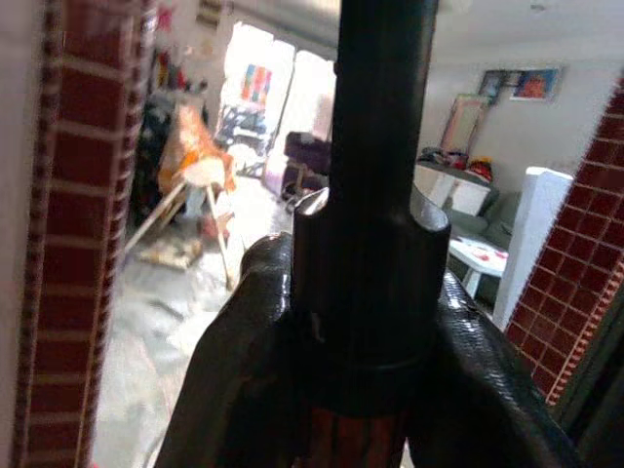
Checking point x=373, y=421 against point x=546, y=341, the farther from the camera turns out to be point x=546, y=341.
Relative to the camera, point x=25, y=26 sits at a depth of 28.6 cm.
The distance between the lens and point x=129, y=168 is 36.0 cm.
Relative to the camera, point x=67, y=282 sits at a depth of 36.8 cm.
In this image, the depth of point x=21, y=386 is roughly 39.6 cm.
